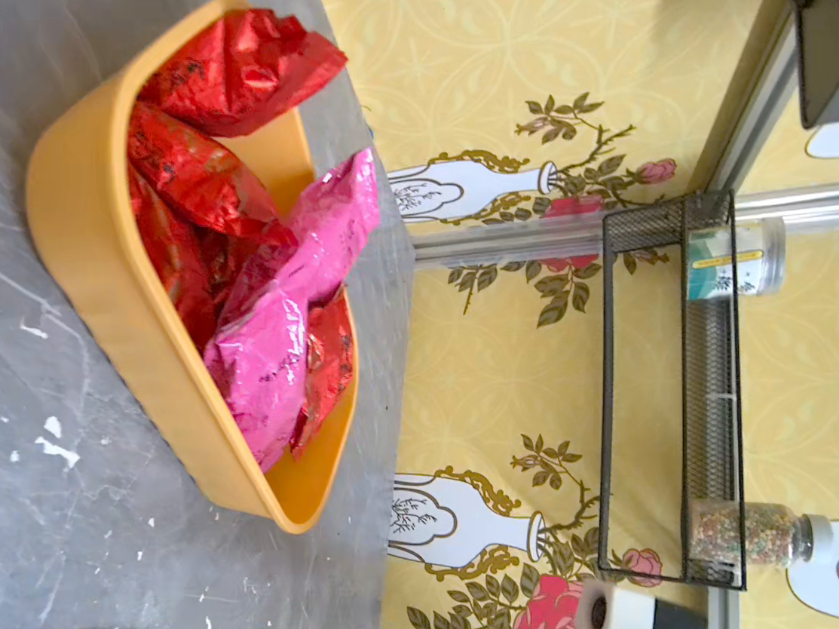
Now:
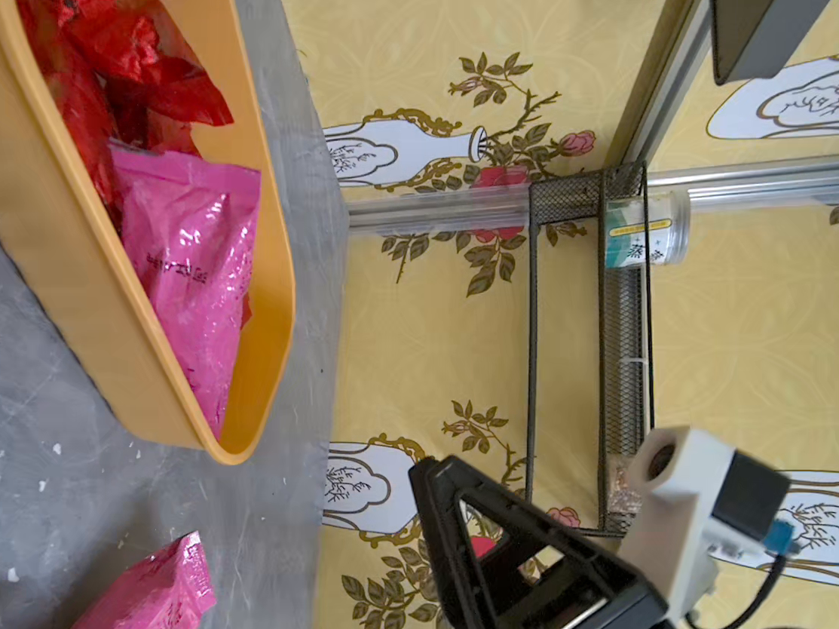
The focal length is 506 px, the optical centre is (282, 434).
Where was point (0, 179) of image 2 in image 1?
[114, 325]
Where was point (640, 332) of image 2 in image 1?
[729, 366]
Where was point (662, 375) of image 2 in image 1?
[755, 412]
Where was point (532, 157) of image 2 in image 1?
[606, 186]
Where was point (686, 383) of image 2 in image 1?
[784, 420]
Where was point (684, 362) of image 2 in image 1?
[781, 396]
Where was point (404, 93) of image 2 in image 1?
[469, 137]
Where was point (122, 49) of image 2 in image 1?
[209, 208]
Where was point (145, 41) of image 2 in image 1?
[228, 202]
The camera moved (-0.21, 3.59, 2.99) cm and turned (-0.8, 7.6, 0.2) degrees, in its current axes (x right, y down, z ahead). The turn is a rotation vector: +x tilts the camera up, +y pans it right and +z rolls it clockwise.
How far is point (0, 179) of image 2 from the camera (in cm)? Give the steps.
In image 1: (114, 325)
Lens distortion: small, but non-square pixels can throw off triangulation
Depth ≈ 17.3 cm
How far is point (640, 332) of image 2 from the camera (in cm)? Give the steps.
In image 1: (729, 366)
Lens distortion: small
Without the rotation = (729, 366) rotated by (0.8, -7.6, -0.2) degrees = (622, 364)
Parallax in y = 364 - 332 = 32 px
Pixels from centre = 364 - 434 = -70 px
Depth = (focal length * move down - pixels from centre * move ahead) / parallax = (506 * 3.59 - (-70) * 2.99) / 32 = (1816.54 - (-209.3)) / 32 = 2025.84 / 32 = 63.3 cm
